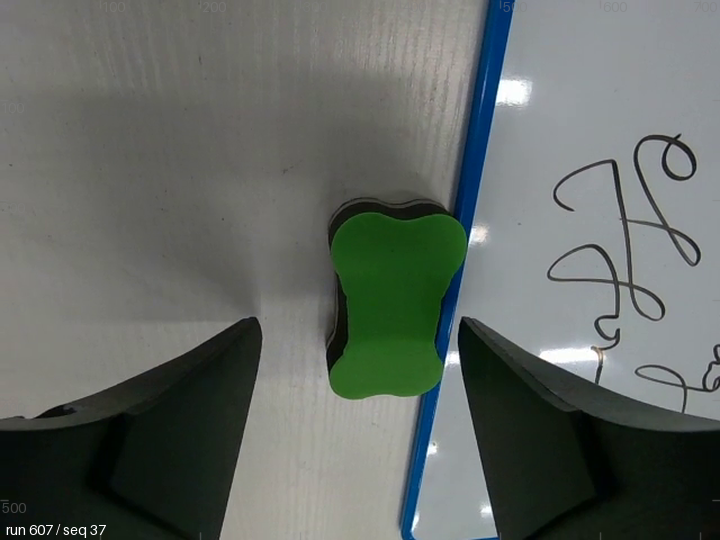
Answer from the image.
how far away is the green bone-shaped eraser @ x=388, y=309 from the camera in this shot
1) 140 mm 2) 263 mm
1
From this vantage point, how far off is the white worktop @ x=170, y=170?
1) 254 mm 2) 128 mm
2
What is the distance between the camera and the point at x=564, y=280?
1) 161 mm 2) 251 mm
1
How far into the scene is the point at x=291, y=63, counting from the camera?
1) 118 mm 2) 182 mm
1
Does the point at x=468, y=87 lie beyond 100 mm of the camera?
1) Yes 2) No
1
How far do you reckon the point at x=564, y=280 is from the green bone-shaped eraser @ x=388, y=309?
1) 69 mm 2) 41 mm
1
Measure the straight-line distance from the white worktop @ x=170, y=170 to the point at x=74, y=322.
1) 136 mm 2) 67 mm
2
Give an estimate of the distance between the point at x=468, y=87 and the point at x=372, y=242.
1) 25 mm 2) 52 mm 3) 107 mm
2
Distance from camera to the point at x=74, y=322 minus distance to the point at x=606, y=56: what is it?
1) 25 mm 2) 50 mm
1
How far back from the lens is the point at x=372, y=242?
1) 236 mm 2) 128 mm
2
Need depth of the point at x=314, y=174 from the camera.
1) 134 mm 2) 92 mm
1
